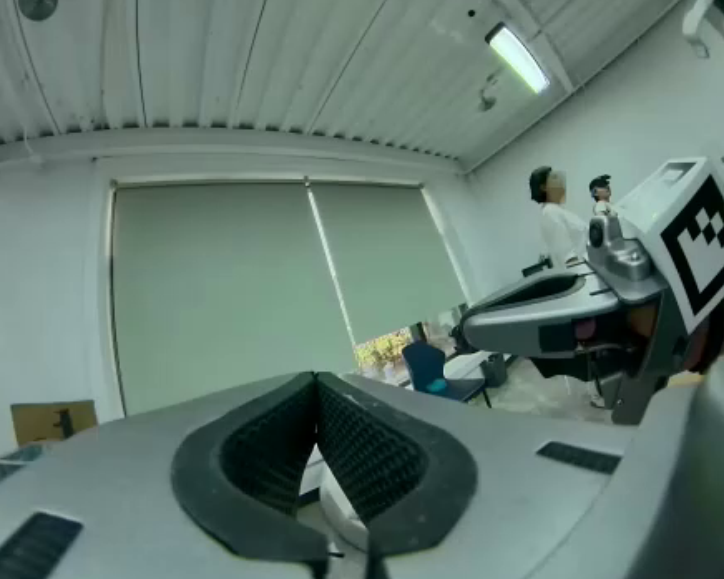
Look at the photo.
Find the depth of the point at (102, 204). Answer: 1.20 m
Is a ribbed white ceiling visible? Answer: Yep
